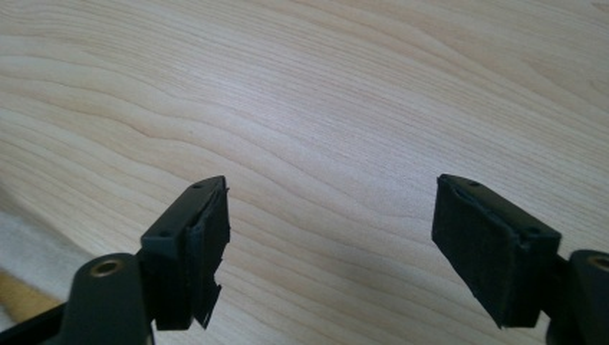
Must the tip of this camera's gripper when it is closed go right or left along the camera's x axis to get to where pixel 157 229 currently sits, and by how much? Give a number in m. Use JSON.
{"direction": "left", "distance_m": 0.041}

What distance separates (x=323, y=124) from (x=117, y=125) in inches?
4.63

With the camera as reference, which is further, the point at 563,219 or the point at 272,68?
the point at 272,68

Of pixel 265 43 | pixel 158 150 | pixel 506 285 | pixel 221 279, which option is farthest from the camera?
pixel 265 43

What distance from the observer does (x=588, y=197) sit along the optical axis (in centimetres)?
15.2

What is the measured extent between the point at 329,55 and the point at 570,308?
16.3cm

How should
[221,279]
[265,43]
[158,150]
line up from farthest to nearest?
[265,43]
[158,150]
[221,279]

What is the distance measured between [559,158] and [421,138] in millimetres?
70

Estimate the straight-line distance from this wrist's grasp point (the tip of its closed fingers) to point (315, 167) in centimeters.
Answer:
5.2

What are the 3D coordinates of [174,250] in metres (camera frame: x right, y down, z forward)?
(-0.027, 0.016, 0.065)

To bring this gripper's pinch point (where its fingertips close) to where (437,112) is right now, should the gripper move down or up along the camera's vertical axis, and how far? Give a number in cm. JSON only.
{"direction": "up", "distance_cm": 3.9}

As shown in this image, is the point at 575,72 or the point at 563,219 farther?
the point at 575,72

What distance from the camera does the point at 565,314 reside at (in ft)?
0.201

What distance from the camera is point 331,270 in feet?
0.478

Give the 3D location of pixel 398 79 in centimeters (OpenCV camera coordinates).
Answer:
(5.4, -5.3, 17.8)

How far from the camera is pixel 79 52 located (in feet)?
0.647

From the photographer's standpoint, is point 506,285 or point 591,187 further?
point 591,187

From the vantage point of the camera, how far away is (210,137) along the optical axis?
6.76 inches

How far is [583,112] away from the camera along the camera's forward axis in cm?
16.6

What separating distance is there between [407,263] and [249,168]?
0.299 ft

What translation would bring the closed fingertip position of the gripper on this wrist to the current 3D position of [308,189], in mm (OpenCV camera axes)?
(-7, 2, 47)

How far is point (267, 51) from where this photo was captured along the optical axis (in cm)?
19.0

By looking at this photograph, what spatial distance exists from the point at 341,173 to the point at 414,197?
0.126 feet

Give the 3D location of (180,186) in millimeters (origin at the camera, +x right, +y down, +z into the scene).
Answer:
(-65, 7, 163)

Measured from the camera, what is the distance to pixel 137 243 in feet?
0.505

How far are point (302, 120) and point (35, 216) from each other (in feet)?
0.488

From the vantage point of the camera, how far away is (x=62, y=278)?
148mm
